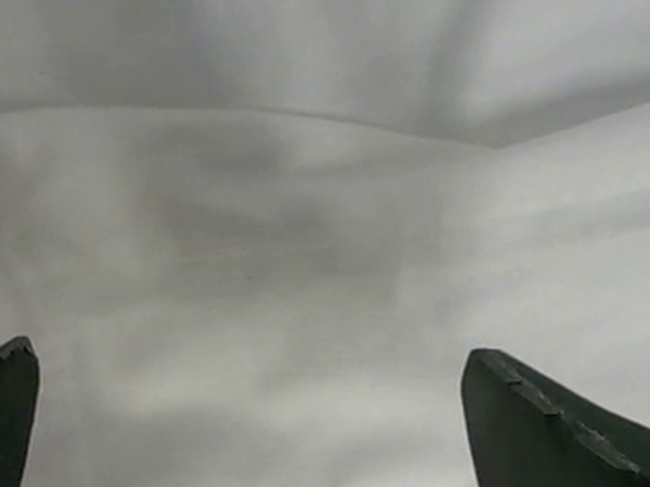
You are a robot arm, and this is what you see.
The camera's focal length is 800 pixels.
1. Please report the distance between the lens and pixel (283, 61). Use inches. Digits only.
6.0
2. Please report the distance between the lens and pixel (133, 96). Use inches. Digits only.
5.8
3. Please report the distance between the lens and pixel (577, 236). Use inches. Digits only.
6.9
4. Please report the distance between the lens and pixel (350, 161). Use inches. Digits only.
6.4
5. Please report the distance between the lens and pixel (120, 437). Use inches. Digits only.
7.2
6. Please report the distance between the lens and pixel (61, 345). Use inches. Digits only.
6.8
